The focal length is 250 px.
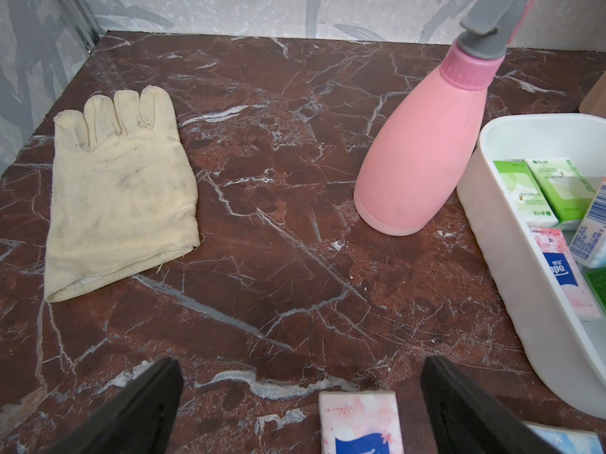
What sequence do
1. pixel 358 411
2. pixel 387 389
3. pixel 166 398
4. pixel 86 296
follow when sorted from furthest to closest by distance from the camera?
pixel 86 296, pixel 387 389, pixel 358 411, pixel 166 398

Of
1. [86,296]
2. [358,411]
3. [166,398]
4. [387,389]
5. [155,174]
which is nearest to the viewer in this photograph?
[166,398]

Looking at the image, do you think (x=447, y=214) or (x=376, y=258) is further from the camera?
(x=447, y=214)

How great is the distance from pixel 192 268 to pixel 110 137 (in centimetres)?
19.1

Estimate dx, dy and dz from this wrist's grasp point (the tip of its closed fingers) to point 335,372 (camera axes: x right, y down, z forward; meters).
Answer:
(0.027, 0.058, 0.107)

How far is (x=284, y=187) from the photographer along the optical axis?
0.930ft

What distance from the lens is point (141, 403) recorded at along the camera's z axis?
74mm

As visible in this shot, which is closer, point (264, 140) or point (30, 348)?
point (30, 348)

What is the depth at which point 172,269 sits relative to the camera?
9.30 inches

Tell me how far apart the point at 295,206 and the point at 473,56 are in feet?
0.59

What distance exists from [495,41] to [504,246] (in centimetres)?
14.7

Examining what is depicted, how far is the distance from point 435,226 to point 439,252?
27mm

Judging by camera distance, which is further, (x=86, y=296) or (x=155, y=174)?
(x=155, y=174)

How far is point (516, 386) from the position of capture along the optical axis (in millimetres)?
203

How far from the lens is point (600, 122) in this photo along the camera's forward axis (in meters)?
0.25

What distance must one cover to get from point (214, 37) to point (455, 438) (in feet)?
1.75

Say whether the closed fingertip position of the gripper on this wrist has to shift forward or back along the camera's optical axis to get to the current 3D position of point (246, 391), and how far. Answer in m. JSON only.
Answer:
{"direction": "forward", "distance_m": 0.099}

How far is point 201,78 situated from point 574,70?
1.915 feet

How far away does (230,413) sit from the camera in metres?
0.19

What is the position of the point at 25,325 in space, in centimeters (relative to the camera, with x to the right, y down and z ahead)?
(-23.1, 7.7, 21.0)

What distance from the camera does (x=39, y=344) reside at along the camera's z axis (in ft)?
0.67

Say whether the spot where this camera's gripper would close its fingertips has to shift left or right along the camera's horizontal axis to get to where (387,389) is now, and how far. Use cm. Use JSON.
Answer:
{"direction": "right", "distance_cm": 6.6}

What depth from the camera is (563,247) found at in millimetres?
224

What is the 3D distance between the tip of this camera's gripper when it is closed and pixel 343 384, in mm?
126

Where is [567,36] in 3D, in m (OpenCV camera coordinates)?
(0.465, -0.315, 0.450)

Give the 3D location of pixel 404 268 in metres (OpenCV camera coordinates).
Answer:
(0.097, 0.037, 0.245)

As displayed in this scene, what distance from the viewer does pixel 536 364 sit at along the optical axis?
19.5cm
